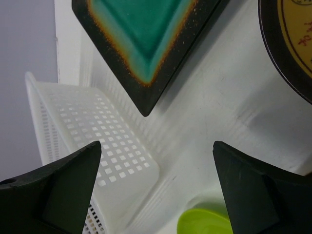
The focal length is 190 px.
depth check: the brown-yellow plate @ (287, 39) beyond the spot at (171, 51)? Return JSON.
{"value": false}
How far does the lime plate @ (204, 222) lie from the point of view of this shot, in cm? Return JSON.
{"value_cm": 22.3}
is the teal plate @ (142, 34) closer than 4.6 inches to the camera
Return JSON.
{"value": false}
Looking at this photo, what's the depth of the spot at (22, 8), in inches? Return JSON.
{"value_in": 15.0}
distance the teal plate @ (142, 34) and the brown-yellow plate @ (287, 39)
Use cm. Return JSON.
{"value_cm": 14.2}
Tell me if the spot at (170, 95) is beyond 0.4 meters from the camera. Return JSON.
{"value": false}
